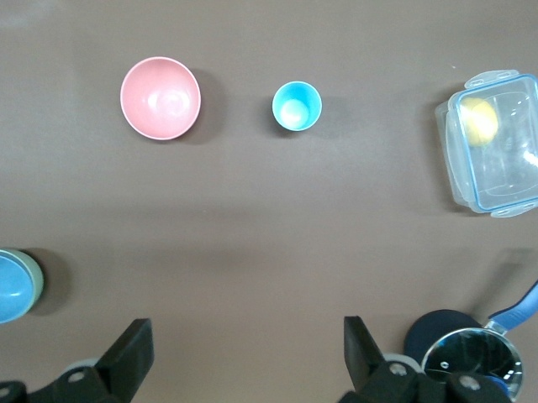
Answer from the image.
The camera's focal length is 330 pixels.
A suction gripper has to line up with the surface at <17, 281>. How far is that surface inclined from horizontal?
Around 5°.
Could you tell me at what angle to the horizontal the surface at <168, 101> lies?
Around 3°.
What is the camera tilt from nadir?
Around 6°.
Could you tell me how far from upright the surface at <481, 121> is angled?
Around 84°.
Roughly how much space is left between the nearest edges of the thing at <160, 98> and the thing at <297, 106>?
Around 12.3 centimeters.
